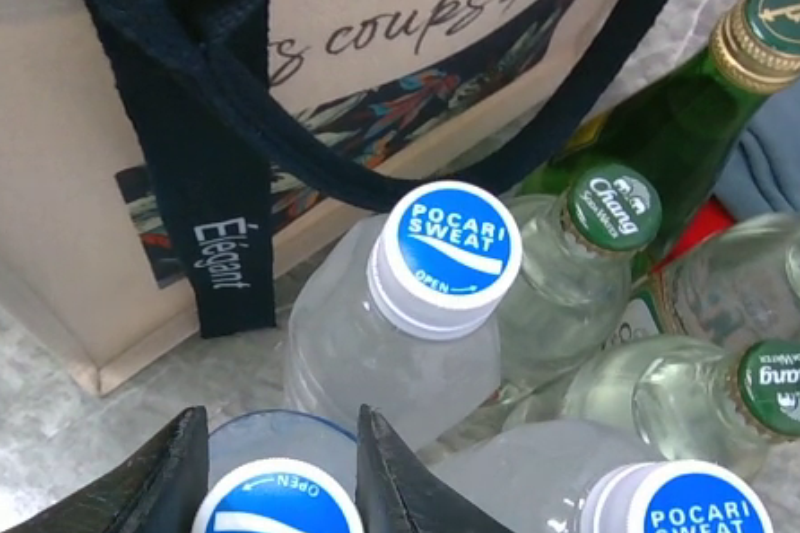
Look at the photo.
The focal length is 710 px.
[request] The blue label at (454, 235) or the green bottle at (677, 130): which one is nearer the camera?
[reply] the blue label
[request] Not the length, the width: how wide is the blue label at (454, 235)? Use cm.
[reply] approximately 2.4 centimetres
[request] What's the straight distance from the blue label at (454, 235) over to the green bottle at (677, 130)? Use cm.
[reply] approximately 13.5 centimetres
